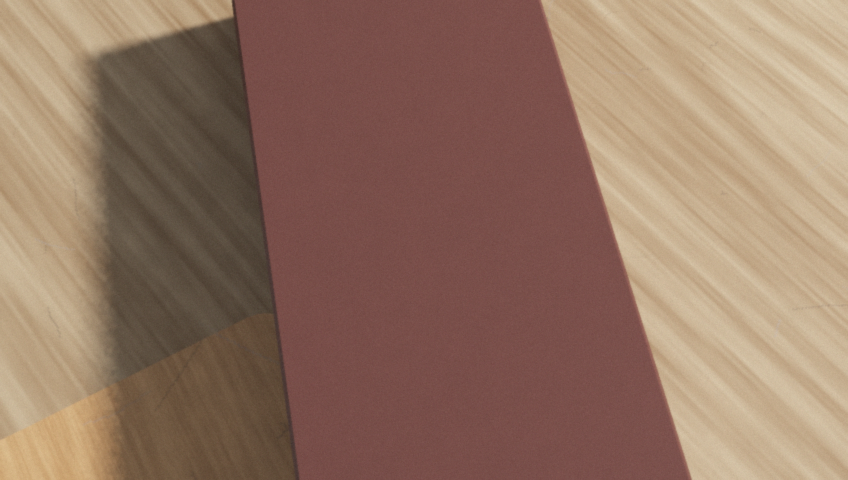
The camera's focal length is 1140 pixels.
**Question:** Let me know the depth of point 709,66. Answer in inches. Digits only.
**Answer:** 11.7

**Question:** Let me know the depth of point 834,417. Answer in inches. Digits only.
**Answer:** 9.7

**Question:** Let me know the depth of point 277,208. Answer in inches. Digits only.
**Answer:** 9.4

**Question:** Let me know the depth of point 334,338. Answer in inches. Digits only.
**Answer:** 8.8

